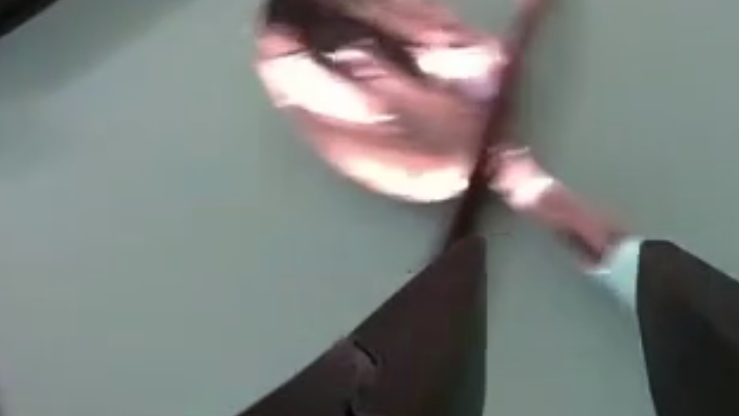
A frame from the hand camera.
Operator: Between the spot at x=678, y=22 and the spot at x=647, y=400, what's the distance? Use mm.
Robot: 75
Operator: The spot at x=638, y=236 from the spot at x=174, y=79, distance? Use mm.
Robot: 111
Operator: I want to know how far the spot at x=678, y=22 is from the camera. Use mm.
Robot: 143
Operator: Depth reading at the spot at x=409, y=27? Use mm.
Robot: 151
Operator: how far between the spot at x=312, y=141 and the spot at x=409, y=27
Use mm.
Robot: 35
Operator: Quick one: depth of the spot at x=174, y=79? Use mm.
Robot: 186
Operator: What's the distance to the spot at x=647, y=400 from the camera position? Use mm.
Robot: 146
